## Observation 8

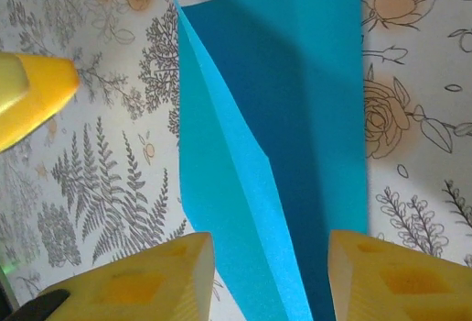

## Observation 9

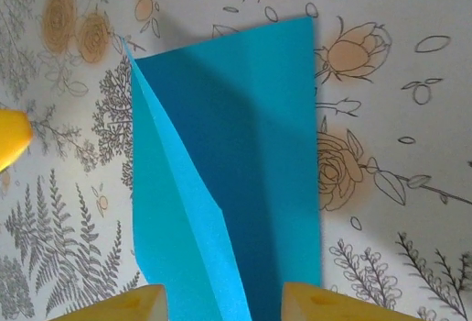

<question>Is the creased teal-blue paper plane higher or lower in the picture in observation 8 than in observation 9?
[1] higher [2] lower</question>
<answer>[1] higher</answer>
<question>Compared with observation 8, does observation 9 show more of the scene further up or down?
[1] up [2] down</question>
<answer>[1] up</answer>
